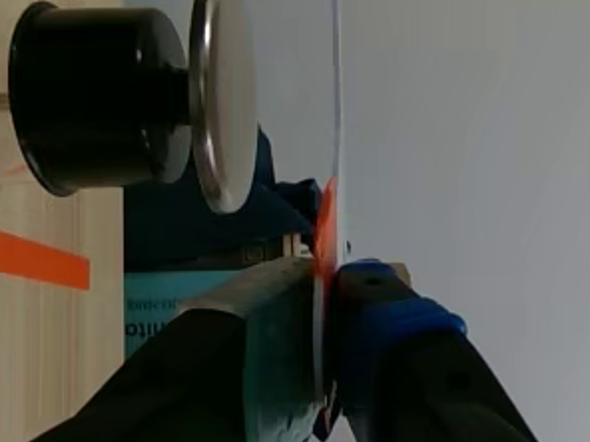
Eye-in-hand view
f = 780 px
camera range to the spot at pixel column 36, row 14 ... 16.2 cm.
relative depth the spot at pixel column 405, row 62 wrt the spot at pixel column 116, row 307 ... 57.9 cm.
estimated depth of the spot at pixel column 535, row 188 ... 118.9 cm.
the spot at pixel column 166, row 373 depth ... 9.0 cm.
